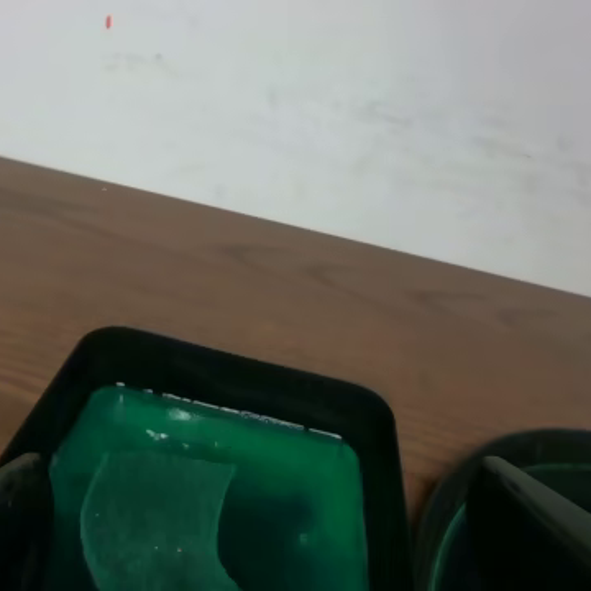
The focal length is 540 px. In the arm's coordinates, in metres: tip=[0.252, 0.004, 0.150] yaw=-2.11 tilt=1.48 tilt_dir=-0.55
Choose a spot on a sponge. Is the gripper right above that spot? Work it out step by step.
Sponge: at (153, 522)
Where the gripper would land: below the picture
Gap right in the picture: about -0.017 m
Gap up in the picture: about 0.083 m
Picture right, in the arm's axes = (cos(yaw), sin(yaw)) = (cos(-2.11), sin(-2.11)) = (-0.513, -0.858)
Picture up, in the arm's axes = (-sin(yaw), cos(yaw)) = (0.858, -0.513)
Move = gap right * picture right + gap up * picture up = -0.017 * (-0.513, -0.858) + 0.083 * (0.858, -0.513) = (0.080, -0.028) m
Goal = tip + move = (0.252, 0.004) + (0.080, -0.028) = (0.332, -0.024) m
Length of the move = sqrt(0.080^2 + (-0.028)^2) = 0.085 m
Lined up (within 0.02 m)? 0.085 >= 0.02, so no
